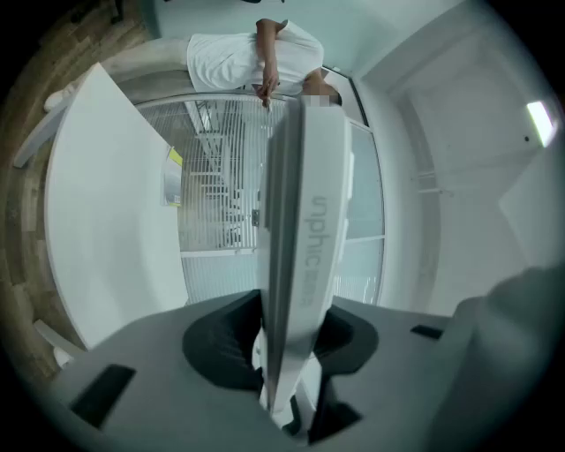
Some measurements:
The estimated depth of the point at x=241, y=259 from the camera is 16.4 in.
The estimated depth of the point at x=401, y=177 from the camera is 22.0 in.
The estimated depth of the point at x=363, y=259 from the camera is 20.8 in.
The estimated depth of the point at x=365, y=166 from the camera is 19.8 in.
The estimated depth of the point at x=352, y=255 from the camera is 20.2 in.
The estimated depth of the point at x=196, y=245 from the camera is 15.3 in.
